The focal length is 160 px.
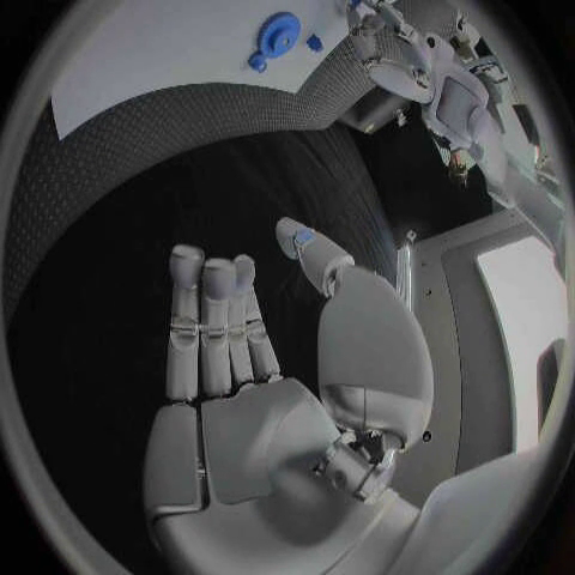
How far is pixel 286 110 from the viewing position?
1.016 ft

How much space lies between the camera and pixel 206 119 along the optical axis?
0.606 ft

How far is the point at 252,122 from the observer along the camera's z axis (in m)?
0.277

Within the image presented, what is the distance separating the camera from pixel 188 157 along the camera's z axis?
0.754 ft

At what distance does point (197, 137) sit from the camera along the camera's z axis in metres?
0.204

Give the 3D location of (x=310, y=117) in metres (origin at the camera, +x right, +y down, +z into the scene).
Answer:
(0.093, -0.448, 0.420)

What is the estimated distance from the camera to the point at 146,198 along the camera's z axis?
180mm

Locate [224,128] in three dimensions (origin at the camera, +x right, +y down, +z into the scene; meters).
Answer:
(-0.109, -0.238, 0.237)

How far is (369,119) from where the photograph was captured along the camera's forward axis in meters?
1.006

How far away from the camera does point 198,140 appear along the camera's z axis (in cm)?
21.5

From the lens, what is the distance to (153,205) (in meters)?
0.190
